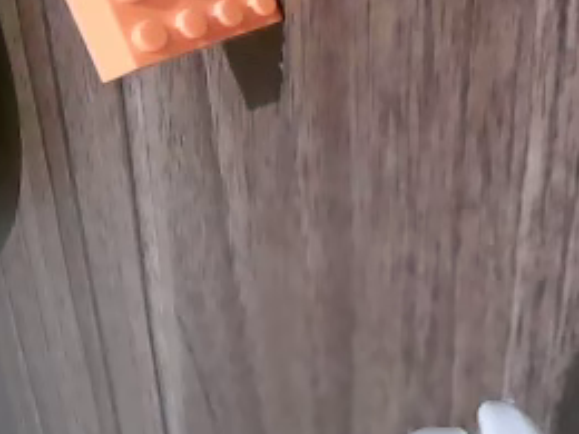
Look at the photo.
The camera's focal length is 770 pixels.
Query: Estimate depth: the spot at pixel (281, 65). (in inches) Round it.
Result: 6 in
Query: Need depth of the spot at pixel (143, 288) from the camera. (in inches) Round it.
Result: 9 in
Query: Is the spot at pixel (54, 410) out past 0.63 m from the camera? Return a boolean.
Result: false
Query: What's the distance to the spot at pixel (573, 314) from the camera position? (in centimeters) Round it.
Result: 13 cm
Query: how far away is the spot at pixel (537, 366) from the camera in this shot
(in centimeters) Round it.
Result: 14 cm
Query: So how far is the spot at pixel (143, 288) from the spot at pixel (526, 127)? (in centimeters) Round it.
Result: 13 cm
